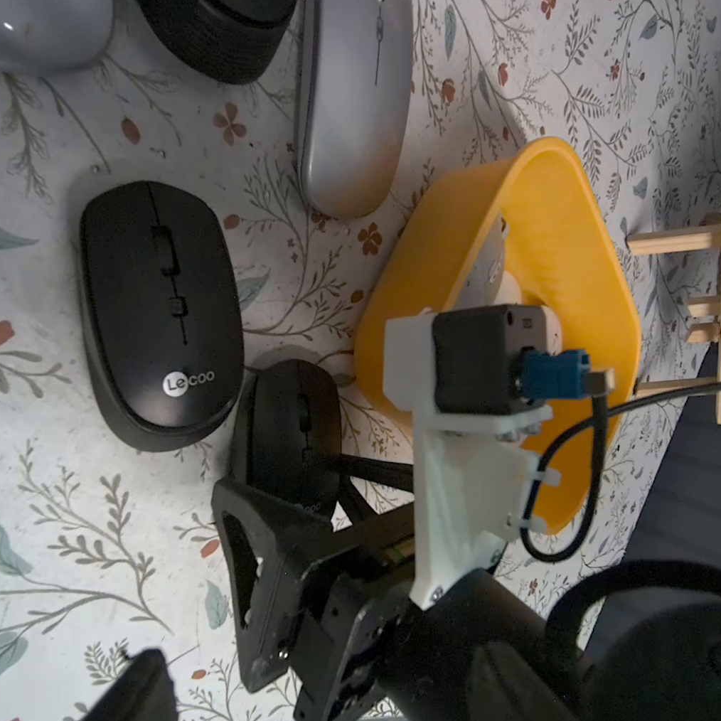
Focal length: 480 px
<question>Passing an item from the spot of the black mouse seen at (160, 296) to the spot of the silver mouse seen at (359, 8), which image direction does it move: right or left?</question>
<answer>right</answer>
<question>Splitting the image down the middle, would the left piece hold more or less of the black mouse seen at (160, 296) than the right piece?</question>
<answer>more</answer>
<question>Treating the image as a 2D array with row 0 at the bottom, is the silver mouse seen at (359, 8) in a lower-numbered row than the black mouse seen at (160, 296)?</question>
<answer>no</answer>
